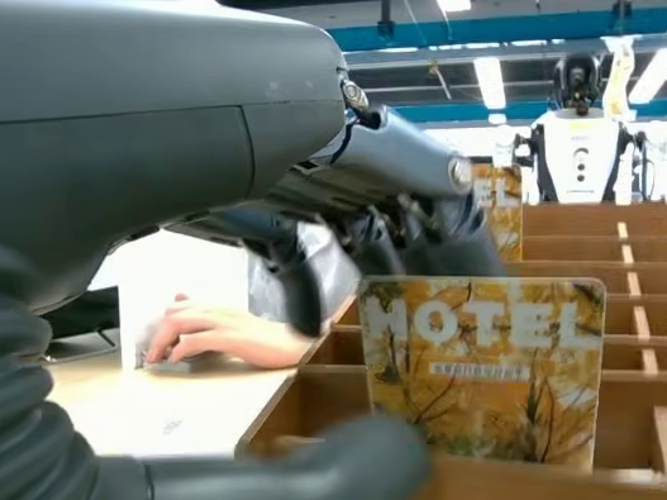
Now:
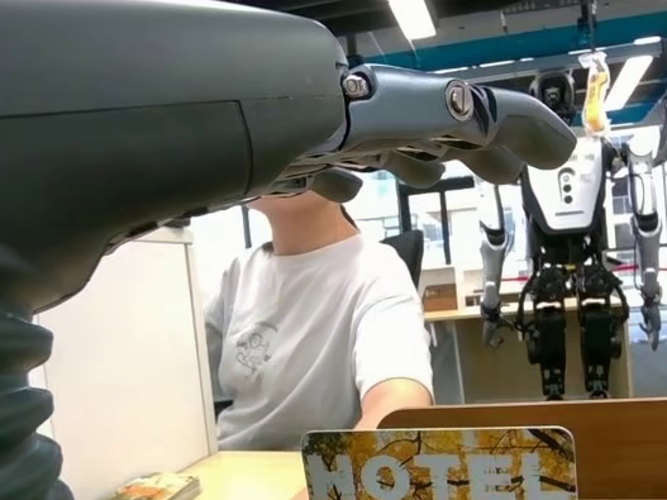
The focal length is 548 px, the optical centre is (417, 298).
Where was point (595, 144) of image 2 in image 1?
[612, 128]
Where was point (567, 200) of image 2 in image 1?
[580, 179]
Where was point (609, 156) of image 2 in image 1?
[624, 140]
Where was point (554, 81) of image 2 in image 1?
[580, 62]
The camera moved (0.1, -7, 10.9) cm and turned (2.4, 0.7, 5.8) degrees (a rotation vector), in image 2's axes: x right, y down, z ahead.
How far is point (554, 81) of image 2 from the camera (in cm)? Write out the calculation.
In image 1: (580, 62)
Lens distortion: small
Without the rotation = (580, 62) rotated by (-2.4, -0.7, -5.8) degrees = (547, 75)
Disparity in x = 547 - 554 = -7 px, too small to triangulate
Depth by eye ≈ 225.2 cm
